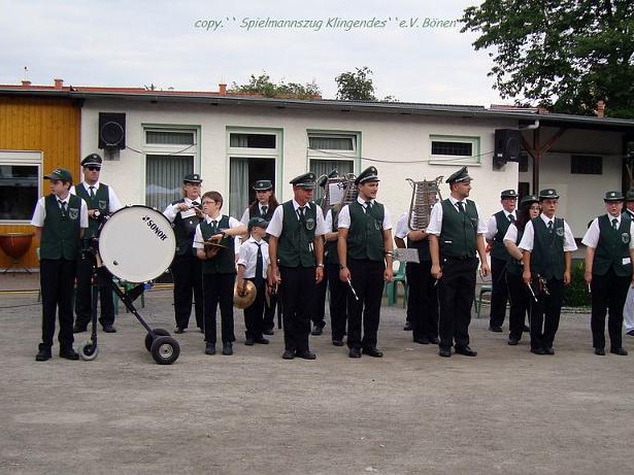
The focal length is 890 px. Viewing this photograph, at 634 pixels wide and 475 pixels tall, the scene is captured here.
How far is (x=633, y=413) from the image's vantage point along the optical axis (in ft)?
25.3

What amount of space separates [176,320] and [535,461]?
6.73 m

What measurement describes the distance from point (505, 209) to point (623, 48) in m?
20.0

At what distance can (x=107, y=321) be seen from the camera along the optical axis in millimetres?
11871

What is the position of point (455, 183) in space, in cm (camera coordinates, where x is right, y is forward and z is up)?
(166, 1064, 64)

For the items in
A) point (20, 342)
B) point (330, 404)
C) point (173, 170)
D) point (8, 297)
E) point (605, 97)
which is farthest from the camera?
point (605, 97)

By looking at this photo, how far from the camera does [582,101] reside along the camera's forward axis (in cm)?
3205

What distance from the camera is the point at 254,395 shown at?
318 inches

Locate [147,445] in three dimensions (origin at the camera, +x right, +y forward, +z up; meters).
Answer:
(-1.20, 6.33, -1.48)

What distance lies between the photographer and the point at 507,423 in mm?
7216

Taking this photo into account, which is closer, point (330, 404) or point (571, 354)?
point (330, 404)

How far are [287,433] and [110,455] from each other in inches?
54.2

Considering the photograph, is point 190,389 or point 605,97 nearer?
point 190,389

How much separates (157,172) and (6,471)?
12.9m

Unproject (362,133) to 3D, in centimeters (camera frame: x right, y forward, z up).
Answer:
(97, 1907, 224)

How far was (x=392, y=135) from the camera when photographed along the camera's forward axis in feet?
62.9

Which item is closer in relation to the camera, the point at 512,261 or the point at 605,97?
the point at 512,261

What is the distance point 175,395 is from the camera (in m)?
7.99

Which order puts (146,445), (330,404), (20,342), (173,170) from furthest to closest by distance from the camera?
(173,170) → (20,342) → (330,404) → (146,445)

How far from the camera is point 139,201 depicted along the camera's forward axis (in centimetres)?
1789

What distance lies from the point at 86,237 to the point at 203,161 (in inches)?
283

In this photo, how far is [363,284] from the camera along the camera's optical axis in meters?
10.4

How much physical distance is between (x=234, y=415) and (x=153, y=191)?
11539mm
